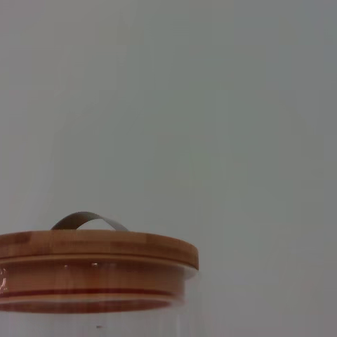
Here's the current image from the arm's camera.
How far is point (172, 110) from me, looking through this camera? 447 mm
How far is point (204, 77) from me, looking through this camera? 447 mm
How far is the metal loop handle at (89, 221) from me, looking through this camera? 300 mm
